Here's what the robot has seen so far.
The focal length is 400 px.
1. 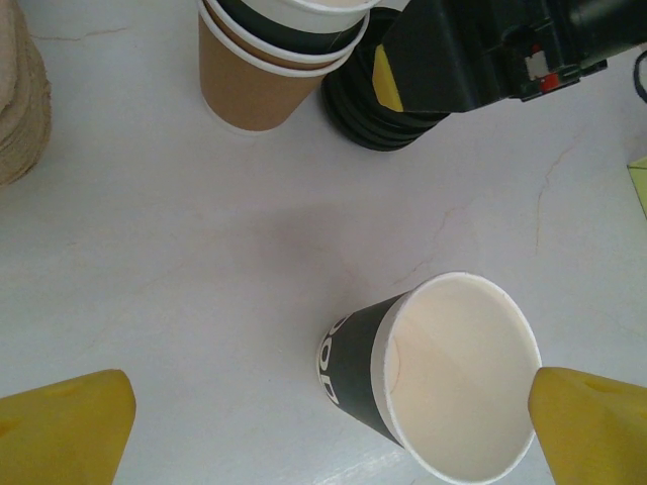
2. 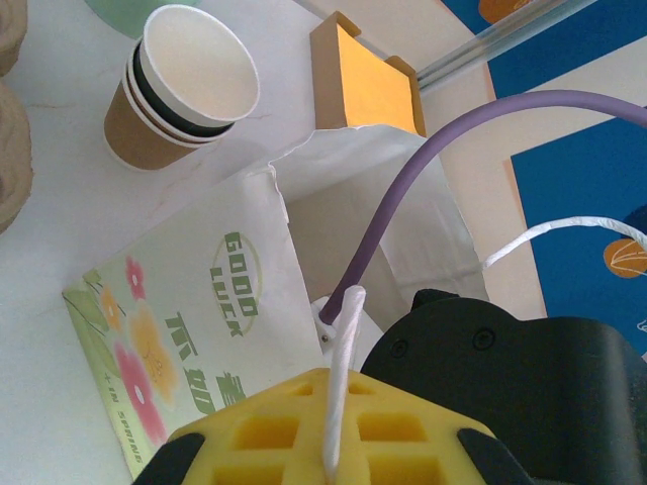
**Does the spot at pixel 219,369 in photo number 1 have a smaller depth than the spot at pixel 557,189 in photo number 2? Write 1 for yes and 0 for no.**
1

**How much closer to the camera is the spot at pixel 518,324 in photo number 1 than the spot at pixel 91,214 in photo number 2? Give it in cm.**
13.3 centimetres.

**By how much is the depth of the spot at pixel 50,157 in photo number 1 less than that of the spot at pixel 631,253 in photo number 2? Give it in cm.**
39.5 centimetres.

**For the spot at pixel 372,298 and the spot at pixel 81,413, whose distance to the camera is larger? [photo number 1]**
The spot at pixel 372,298.

